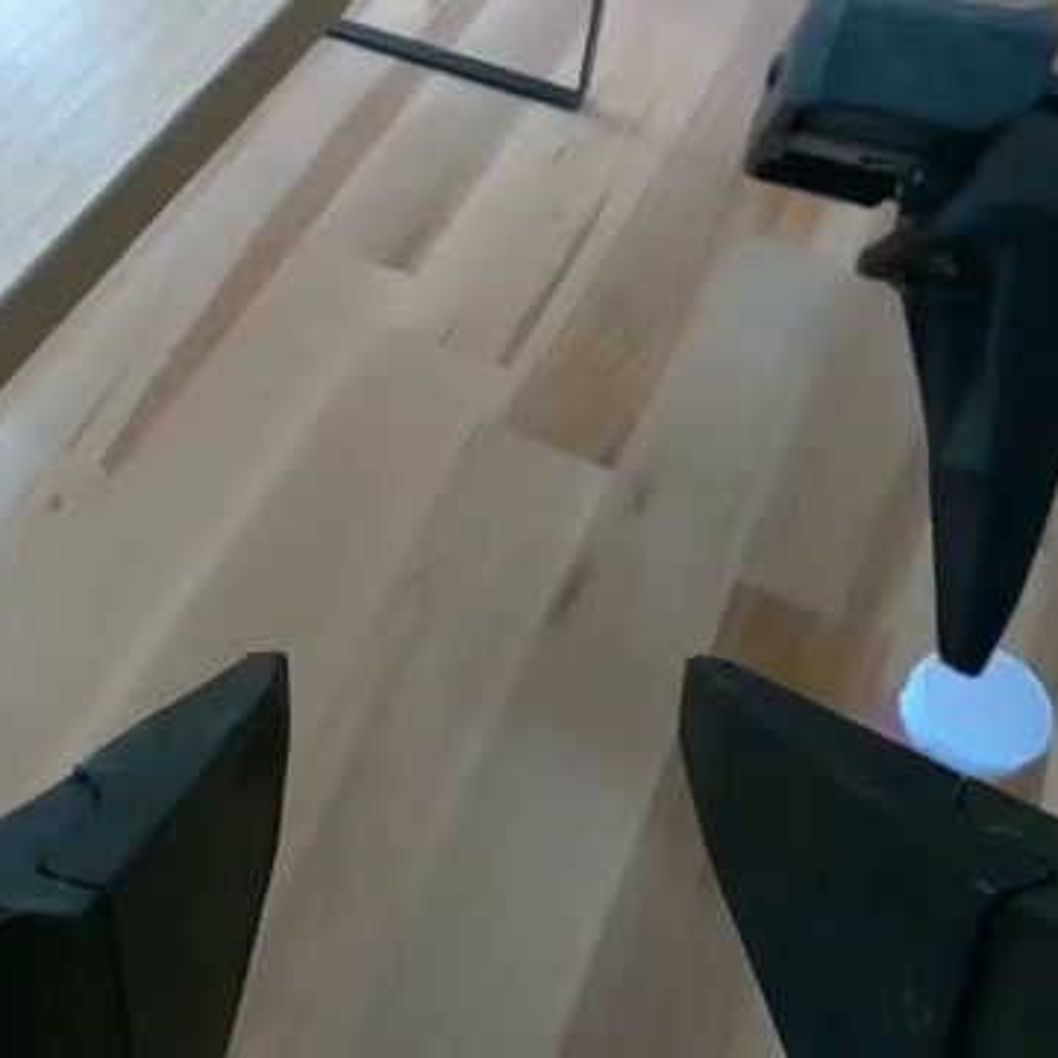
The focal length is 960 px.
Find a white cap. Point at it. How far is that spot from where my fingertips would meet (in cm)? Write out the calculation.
Where the fingertips would meet: pixel (507, 704), depth ≈ 11.0 cm
White cap: pixel (977, 718), depth ≈ 18.5 cm
Ahead = object depth - fingertip depth = 18.5 - 11.0 = 7.5 cm
Right of the fingertips ≈ 9.9 cm
Down from the fingertips ≈ 1.6 cm
Total distance = sqrt(ahead^2 + right^2 + down^2) = sqrt(7.5^2 + 9.9^2 + 1.6^2) = 12.5 cm
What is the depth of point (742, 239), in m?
0.335
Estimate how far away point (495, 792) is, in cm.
24.1
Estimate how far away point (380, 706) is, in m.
0.252
